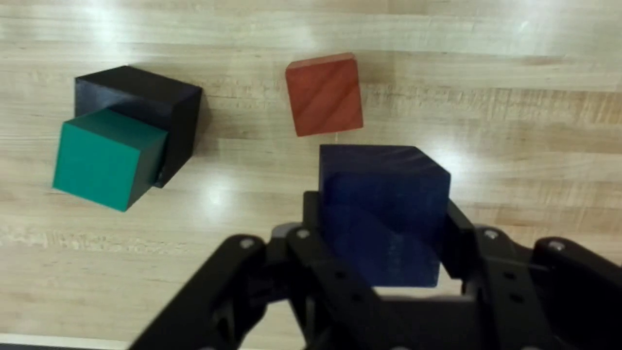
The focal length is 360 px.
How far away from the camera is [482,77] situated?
11.34 inches

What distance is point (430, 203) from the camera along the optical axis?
0.456 feet

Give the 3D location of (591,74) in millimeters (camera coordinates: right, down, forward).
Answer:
(222, -80, 283)

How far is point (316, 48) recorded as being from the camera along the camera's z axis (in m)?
0.285

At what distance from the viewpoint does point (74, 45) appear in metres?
0.294

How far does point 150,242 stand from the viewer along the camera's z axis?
37.1 cm

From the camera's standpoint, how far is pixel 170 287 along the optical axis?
1.292 ft

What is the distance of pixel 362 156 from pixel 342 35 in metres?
0.154

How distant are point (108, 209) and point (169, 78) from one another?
0.509ft

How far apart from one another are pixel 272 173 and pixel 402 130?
12.3 centimetres

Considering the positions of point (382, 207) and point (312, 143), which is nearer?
point (382, 207)

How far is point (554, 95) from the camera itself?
29.1cm

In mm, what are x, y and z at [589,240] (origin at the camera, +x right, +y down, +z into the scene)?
(267, 63, 342)

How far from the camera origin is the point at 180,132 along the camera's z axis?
272 millimetres

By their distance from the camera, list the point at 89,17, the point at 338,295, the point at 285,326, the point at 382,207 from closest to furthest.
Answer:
1. the point at 338,295
2. the point at 382,207
3. the point at 89,17
4. the point at 285,326

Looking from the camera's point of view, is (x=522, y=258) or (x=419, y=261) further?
(x=419, y=261)

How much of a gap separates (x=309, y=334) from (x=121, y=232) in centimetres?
32.6

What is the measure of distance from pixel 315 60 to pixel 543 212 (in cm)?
25.4

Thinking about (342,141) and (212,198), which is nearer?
(342,141)

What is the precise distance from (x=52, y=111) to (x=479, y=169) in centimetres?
38.6

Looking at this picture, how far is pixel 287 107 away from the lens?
0.305 metres

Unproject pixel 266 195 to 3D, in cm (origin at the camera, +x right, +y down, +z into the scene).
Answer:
(-4.3, 1.9, 34.2)

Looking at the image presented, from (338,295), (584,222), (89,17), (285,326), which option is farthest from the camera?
(285,326)
